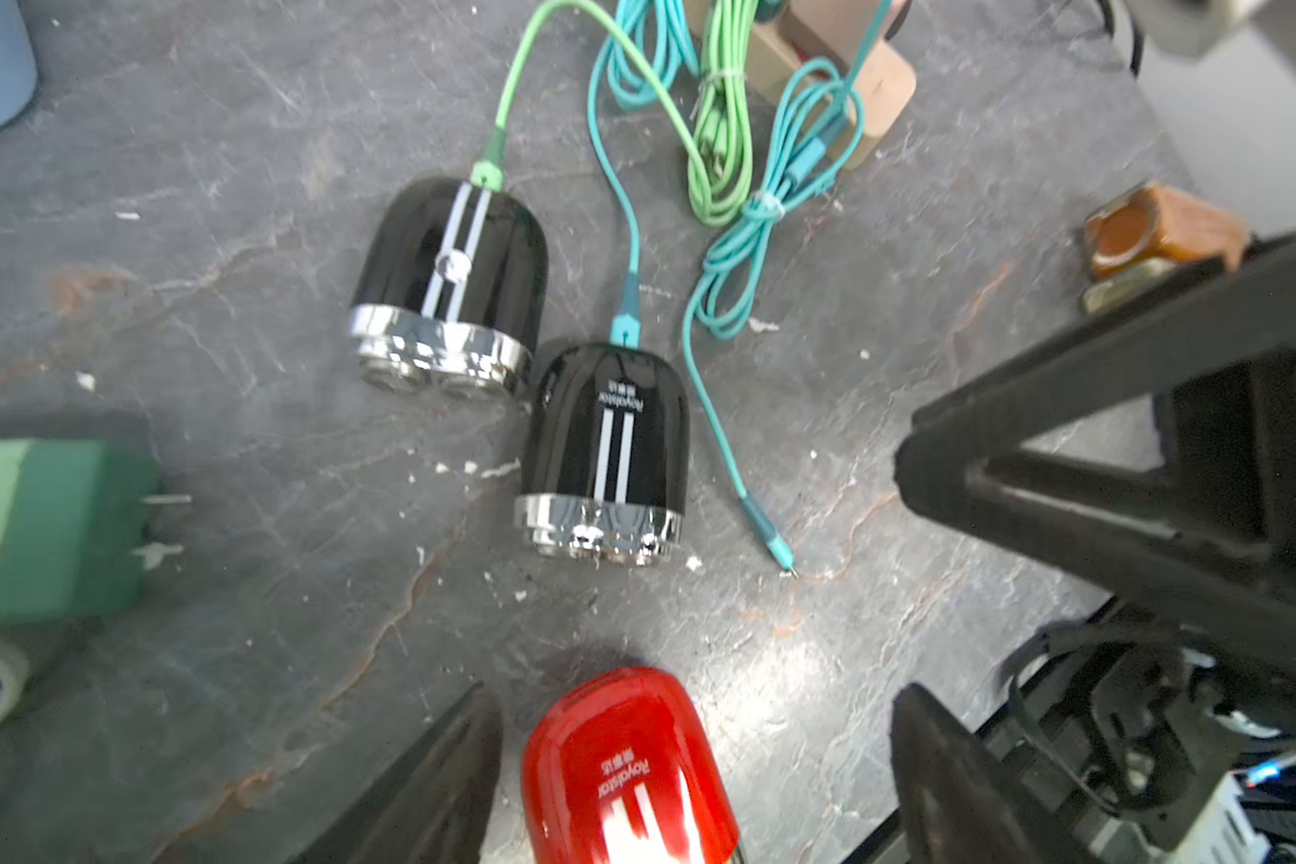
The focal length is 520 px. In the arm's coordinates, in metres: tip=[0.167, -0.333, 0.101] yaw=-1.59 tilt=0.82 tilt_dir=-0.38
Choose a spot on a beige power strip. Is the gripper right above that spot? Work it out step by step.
Beige power strip: pixel (886, 79)
Spot straight below the gripper: (604, 638)
Offset right in the picture ≈ 0.123 m
Offset up in the picture ≈ 0.240 m
Picture right, in the arm's axes = (cos(yaw), sin(yaw)) = (cos(-1.59), sin(-1.59)) = (-0.019, -1.000)
Picture up, in the arm's axes = (-sin(yaw), cos(yaw)) = (1.000, -0.019)
Move = offset right × picture right + offset up × picture up = 0.123 × (-0.019, -1.000) + 0.240 × (1.000, -0.019) = (0.238, -0.128) m
New position = tip + move = (0.167, -0.333) + (0.238, -0.128) = (0.405, -0.461) m
Distance to move = √(0.238² + (-0.128)²) = 0.270 m
Lined up (within 0.02 m)? 0.270 ≥ 0.02, so no
